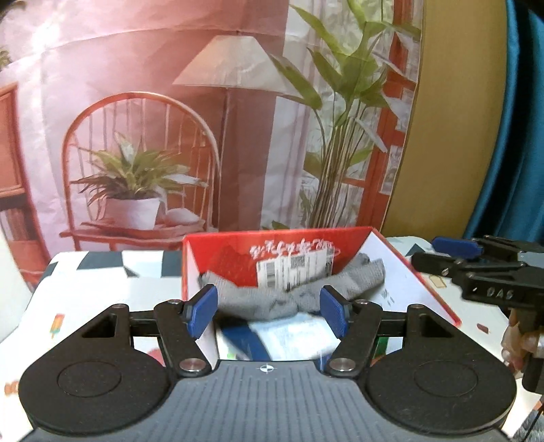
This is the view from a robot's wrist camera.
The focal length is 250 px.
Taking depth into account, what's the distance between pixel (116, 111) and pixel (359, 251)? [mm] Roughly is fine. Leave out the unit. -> 566
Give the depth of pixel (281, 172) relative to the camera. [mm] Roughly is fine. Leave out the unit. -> 611
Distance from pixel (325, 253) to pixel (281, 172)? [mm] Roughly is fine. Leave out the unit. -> 281
